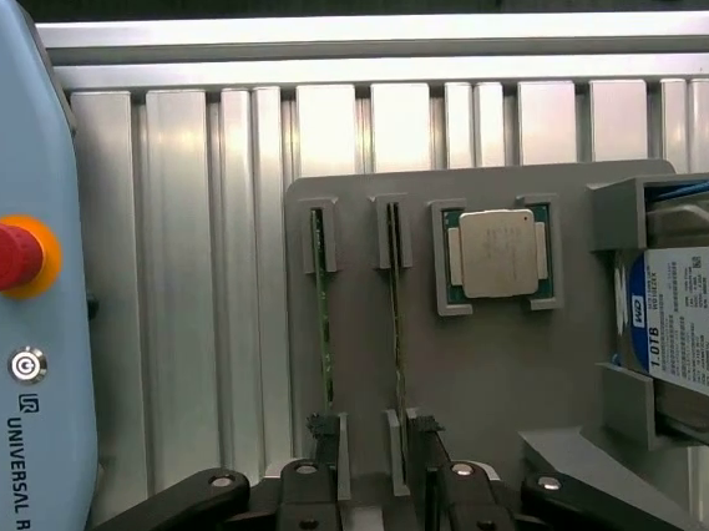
How much distance separates the camera from the spot at (x=309, y=166)?
(A) 26.3 centimetres
(B) 6.5 centimetres
(C) 52.7 centimetres
(D) 13.1 centimetres
Answer: (A) 26.3 centimetres
Report the depth value at the spot at (x=376, y=74).
(A) 12.2 centimetres
(B) 26.5 centimetres
Answer: (B) 26.5 centimetres
what is distance of the spot at (x=628, y=203) to the camera
(A) 22.9 centimetres
(B) 7.1 centimetres
(C) 12.8 centimetres
(D) 41.0 centimetres
Answer: (A) 22.9 centimetres
How far is the spot at (x=518, y=269) from me, looking through this camera?
(A) 24.5 centimetres
(B) 42.5 centimetres
Answer: (A) 24.5 centimetres
Could you estimate how far the spot at (x=300, y=315) is from the camera?
(A) 52.7 centimetres
(B) 25.9 centimetres
(C) 18.2 centimetres
(D) 37.0 centimetres
Answer: (B) 25.9 centimetres
Give me the depth of the spot at (x=114, y=345).
(A) 122.5 centimetres
(B) 56.4 centimetres
(C) 26.0 centimetres
Answer: (C) 26.0 centimetres
